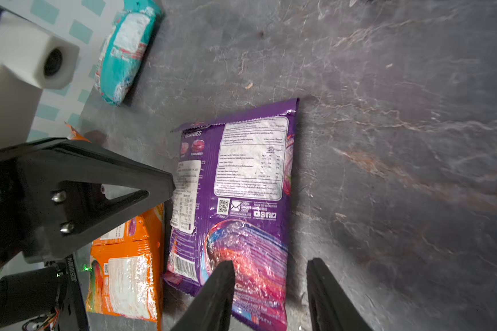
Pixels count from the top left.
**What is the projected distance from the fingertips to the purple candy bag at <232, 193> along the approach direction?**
Something like 65mm.

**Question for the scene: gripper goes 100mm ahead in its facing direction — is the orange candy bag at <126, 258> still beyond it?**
No

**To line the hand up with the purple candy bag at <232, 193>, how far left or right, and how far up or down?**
You'd go 32mm to the left and 1mm up.

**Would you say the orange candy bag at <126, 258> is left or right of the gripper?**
From what I can see, left.

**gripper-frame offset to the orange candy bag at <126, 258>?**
Move the gripper 157mm to the left, 89mm down and 81mm forward.

